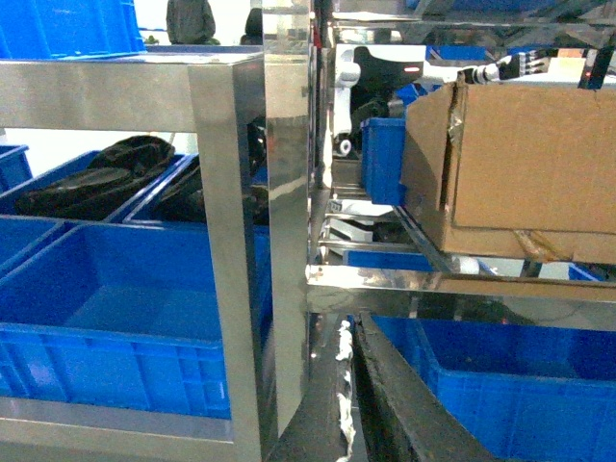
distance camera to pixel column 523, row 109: 407 millimetres
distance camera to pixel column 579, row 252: 451 millimetres
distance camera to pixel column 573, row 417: 657 millimetres
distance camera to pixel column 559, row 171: 422 millimetres
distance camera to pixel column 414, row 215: 668 millimetres
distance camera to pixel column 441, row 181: 471 millimetres
